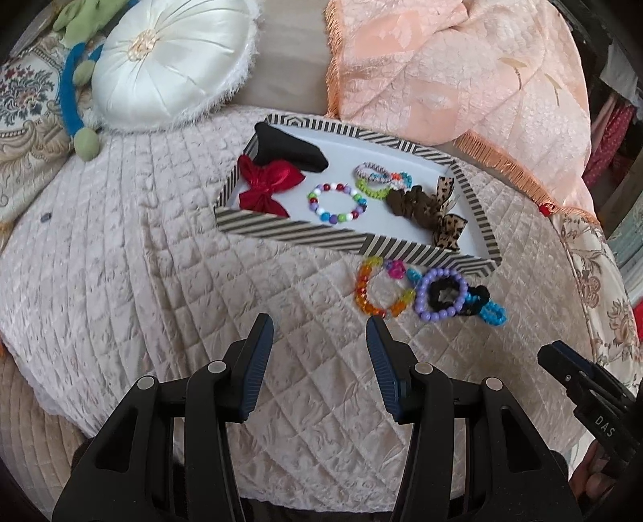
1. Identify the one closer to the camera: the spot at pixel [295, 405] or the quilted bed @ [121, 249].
the spot at pixel [295, 405]
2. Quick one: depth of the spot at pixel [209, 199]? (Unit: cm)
26.8 cm
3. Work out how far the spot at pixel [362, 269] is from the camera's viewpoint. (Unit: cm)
24.0 cm
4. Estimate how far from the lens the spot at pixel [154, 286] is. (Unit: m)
0.190 m
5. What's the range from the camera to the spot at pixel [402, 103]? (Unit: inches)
16.0 in
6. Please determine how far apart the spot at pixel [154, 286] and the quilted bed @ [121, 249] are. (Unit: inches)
2.9 in
